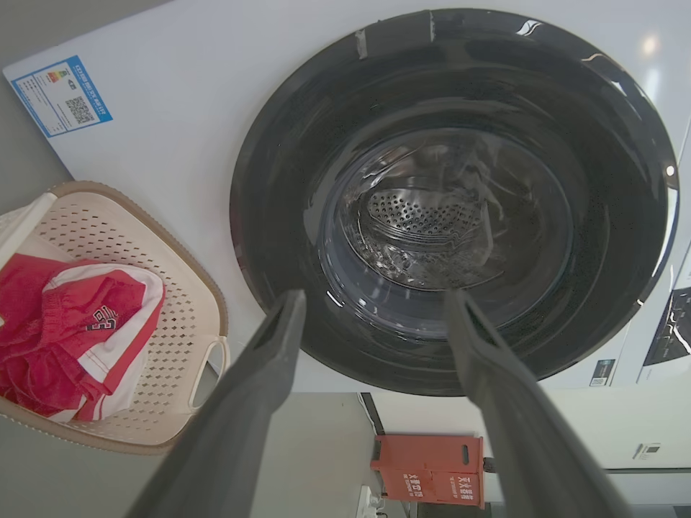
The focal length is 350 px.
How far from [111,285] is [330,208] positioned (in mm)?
303

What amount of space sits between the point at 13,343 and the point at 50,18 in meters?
0.369

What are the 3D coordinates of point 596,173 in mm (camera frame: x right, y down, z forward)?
(261, -90, 341)

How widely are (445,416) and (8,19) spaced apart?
201.2 centimetres

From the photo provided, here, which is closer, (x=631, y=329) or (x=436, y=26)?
(x=436, y=26)

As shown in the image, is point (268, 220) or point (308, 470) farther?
point (308, 470)

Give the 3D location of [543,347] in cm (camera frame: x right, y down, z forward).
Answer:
(27.7, 12.5, 46.2)

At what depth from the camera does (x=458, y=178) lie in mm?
428

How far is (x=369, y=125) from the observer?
0.386m

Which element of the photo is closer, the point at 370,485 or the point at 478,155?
the point at 478,155

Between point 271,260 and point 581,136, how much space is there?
1.262 feet

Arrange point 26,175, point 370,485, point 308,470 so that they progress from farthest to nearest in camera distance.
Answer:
point 370,485 > point 308,470 > point 26,175

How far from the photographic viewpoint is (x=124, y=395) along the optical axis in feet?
1.671

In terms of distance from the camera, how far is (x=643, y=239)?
13.82 inches

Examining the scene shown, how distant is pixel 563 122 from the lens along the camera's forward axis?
12.95 inches

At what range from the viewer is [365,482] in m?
1.726

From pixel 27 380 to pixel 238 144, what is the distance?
0.343 meters

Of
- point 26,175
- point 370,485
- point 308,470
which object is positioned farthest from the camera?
point 370,485

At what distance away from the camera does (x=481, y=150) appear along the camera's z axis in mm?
387

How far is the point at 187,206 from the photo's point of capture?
0.486 m

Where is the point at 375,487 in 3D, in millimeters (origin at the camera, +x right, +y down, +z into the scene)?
(163, 1282, 1885)

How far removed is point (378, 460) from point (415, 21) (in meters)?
2.101

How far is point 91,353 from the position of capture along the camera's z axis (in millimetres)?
435
